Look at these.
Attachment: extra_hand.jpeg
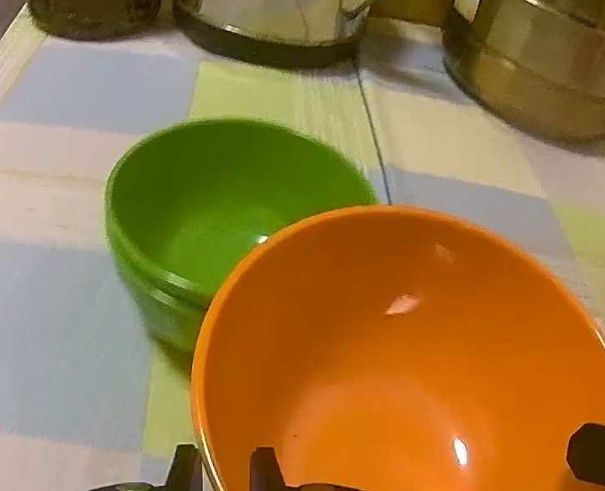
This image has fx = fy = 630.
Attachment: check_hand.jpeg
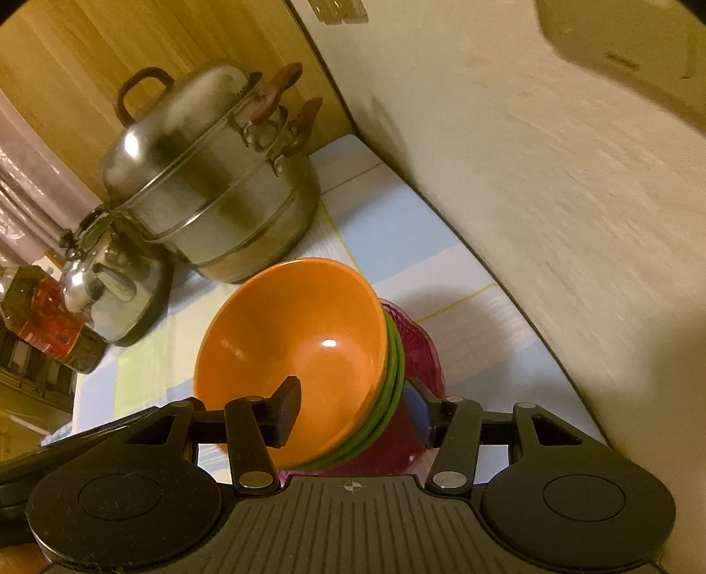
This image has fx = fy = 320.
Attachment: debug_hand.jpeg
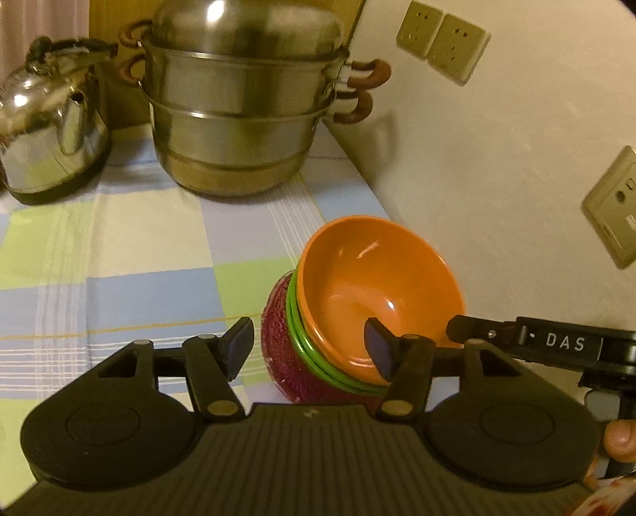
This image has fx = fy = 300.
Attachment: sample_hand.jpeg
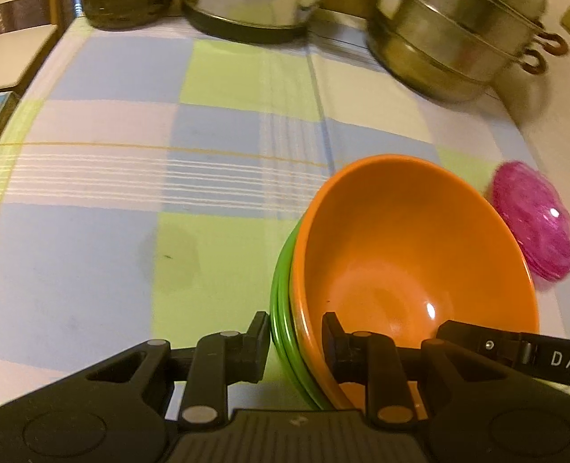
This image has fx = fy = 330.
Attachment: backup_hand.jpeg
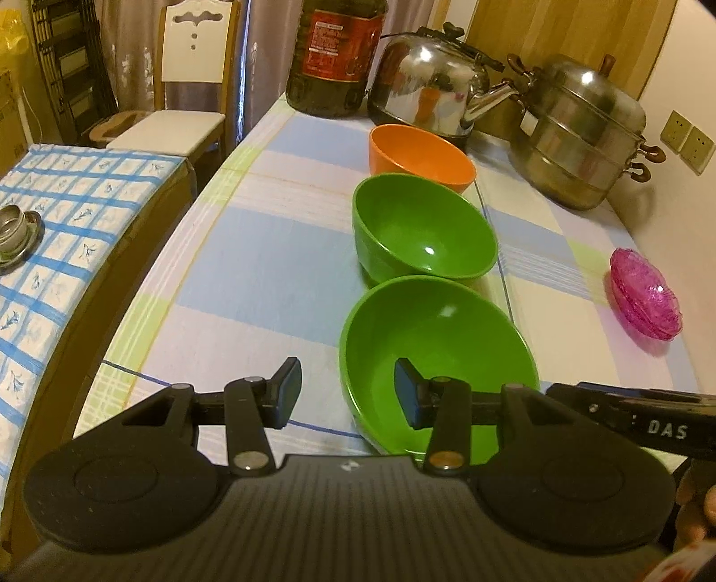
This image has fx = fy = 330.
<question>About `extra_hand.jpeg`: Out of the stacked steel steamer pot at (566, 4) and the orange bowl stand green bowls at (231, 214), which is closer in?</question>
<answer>the orange bowl stand green bowls</answer>
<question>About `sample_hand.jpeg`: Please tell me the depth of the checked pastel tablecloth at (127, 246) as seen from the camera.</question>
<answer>10.5 inches</answer>
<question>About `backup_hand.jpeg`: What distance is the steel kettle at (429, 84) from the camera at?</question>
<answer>20.2 inches</answer>
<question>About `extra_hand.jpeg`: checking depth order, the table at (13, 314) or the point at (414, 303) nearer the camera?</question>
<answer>the point at (414, 303)</answer>
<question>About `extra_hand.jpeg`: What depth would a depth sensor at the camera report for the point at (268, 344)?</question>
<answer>8.5 inches</answer>
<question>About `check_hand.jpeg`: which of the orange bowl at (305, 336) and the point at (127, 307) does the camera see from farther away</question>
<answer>the point at (127, 307)</answer>
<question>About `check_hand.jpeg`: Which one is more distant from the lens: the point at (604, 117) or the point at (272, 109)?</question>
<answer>the point at (272, 109)</answer>
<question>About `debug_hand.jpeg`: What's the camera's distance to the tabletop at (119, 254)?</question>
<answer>12.9 inches</answer>
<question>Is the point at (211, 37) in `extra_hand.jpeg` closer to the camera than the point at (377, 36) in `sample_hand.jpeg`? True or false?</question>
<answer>false</answer>
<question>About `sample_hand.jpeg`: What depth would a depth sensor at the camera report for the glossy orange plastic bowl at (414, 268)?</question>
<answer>7.8 inches</answer>
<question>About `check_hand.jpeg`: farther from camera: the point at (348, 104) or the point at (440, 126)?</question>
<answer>the point at (348, 104)</answer>
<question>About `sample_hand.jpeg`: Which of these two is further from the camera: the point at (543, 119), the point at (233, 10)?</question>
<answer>the point at (543, 119)</answer>
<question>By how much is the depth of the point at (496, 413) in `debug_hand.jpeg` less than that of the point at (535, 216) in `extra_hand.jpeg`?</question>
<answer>20.1 inches</answer>
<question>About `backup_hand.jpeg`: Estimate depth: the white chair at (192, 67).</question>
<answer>43.8 inches</answer>
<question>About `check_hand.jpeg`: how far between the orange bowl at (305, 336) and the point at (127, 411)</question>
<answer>17.4 inches</answer>
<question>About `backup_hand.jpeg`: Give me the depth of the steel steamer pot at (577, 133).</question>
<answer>18.3 inches</answer>
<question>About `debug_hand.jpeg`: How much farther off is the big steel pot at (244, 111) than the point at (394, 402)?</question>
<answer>9.7 inches</answer>
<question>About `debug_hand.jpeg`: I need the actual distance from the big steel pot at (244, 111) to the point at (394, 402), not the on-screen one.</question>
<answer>13.0 inches</answer>
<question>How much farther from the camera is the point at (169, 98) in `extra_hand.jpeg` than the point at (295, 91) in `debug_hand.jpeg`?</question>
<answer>10.5 inches</answer>
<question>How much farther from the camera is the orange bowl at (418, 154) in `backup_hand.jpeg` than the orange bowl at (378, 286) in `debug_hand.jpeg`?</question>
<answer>7.4 inches</answer>
